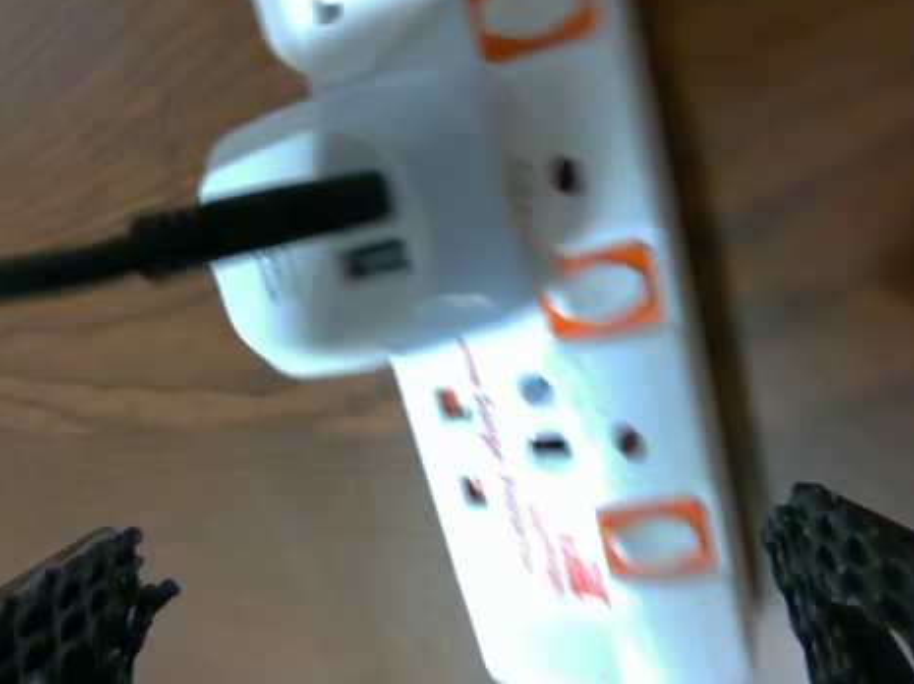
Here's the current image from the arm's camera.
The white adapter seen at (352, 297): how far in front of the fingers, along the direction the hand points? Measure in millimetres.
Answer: 32 millimetres
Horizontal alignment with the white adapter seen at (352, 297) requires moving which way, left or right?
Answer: left
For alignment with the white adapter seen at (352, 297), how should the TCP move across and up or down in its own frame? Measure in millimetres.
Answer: left: 14 millimetres, up: 29 millimetres
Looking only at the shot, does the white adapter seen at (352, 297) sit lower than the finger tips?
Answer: no
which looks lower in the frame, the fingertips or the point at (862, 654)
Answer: the point at (862, 654)
